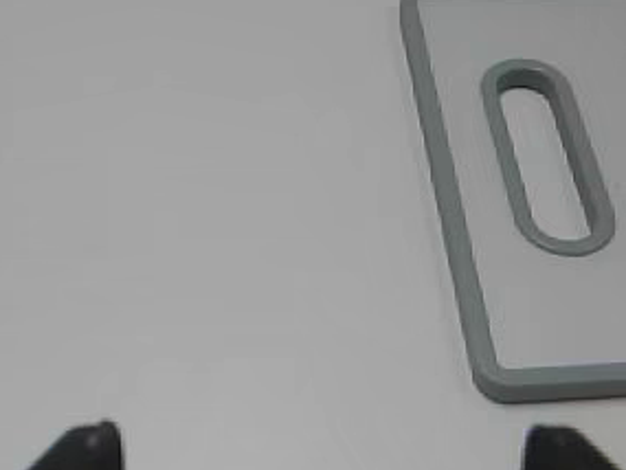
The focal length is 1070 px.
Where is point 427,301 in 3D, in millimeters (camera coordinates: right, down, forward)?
(44, 26, 419)

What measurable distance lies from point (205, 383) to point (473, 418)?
0.10m

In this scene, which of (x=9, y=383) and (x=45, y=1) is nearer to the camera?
(x=9, y=383)

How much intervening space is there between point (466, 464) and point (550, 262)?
92 mm

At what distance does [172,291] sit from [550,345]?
0.477 feet

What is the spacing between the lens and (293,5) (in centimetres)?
52.8

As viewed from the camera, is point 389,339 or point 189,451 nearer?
point 189,451

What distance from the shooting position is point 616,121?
0.47 m

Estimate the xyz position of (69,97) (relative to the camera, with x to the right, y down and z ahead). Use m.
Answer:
(-0.111, -0.062, 0.488)

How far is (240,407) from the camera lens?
0.39 metres

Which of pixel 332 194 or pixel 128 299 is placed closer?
pixel 128 299

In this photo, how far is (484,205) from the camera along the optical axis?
0.44m

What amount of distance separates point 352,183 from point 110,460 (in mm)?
352

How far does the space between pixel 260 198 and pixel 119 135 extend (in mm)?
73

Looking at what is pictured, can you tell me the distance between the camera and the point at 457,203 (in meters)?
0.44

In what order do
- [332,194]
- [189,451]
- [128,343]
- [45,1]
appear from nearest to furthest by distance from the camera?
[189,451] < [128,343] < [332,194] < [45,1]

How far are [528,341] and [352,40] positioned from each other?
0.18 m

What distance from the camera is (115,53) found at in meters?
0.51

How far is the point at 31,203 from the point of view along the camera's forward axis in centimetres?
44.9

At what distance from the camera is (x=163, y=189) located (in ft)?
1.49

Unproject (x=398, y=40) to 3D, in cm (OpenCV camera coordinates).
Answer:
(4.1, -9.3, 51.2)

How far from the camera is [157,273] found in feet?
1.40

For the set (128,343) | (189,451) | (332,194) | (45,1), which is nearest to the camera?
(189,451)
